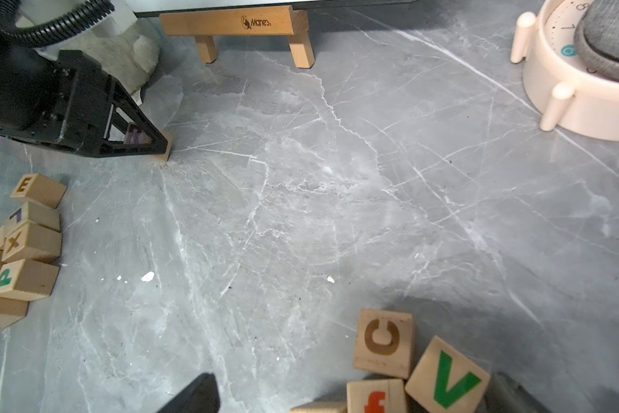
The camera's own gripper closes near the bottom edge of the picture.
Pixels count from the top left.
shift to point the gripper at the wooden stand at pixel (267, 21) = 7.5 cm to the left; 14.0 cm up.
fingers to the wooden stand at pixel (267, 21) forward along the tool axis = 25.7 cm.
